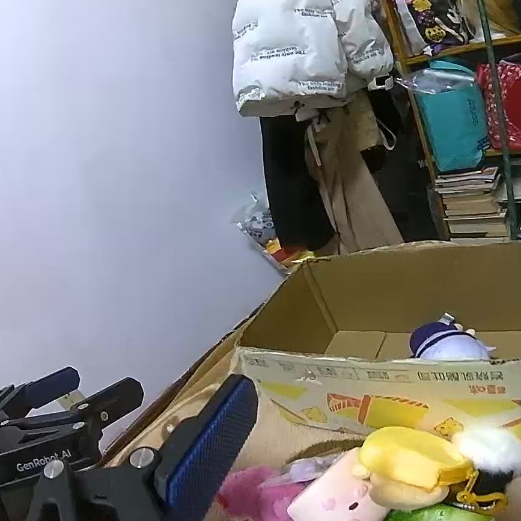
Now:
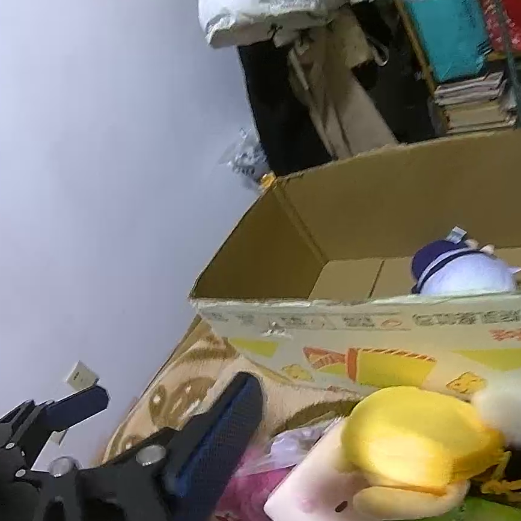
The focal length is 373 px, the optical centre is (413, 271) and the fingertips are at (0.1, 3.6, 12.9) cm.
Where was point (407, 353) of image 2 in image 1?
[408, 401]
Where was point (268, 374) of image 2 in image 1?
[286, 414]
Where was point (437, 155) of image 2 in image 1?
[437, 257]
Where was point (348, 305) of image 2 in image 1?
[373, 362]
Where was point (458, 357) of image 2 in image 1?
[445, 405]
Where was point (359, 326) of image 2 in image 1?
[377, 378]
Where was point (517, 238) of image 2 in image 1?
[492, 324]
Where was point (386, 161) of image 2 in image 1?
[397, 257]
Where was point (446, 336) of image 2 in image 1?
[438, 388]
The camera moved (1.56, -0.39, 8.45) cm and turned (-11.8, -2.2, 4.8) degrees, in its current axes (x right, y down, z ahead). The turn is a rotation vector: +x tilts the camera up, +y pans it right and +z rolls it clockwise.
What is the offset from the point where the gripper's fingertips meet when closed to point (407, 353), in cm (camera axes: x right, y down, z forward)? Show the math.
In image 1: (408, 401)
Lens distortion: too large to triangulate
Depth ≈ 19.4 cm
Right of the camera = (x − centre x) × depth / focal length = (407 − 413) × 19.4 / 373 = -0.3 cm
Down from the camera = (y − centre y) × depth / focal length = (353 − 271) × 19.4 / 373 = 4.3 cm
Offset = (right, down, depth) − fingertips = (-0.3, 4.3, 19.4) − (0.1, 3.6, 12.9) = (-0.4, 0.7, 6.5) cm
Between the fingers? no
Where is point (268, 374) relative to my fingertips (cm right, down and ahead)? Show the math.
In image 1: (286, 414)
Lens distortion: noticeable, but triangulation still works here
Corrected for the turn = (286, 414) rotated by (11.8, 2.2, -4.8) degrees = (317, 339)
Disparity in x = 317 − 268 = 49 px
Pixels from centre = 317 − 413 = -96 px
Depth = (focal length × move right − pixels from centre × move ahead) / disparity = (373 × 1.56 − (-96) × 8.45) / 49 = (581.88 − (-811.2)) / 49 = 1393.08 / 49 = 28.4 cm
Right of the camera ≈ -12.1 cm
Down from the camera ≈ 8.5 cm
Offset = (right, down, depth) − fingertips = (-12.1, 8.5, 28.4) − (0.1, 3.6, 12.9) = (-12.2, 4.9, 15.5) cm
Between the fingers? no
